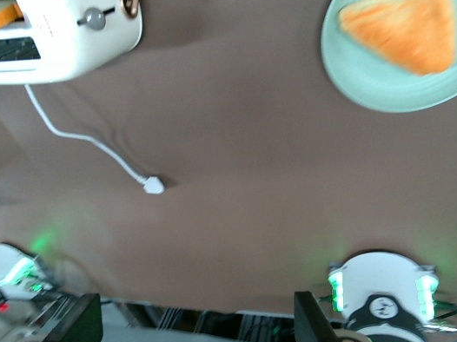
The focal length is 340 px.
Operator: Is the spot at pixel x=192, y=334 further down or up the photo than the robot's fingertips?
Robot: down
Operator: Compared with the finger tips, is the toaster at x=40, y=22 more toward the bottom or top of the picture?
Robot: top
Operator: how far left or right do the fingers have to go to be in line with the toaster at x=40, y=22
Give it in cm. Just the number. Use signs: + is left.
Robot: +18.5
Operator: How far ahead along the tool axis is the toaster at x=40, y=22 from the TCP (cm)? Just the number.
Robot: 22.3
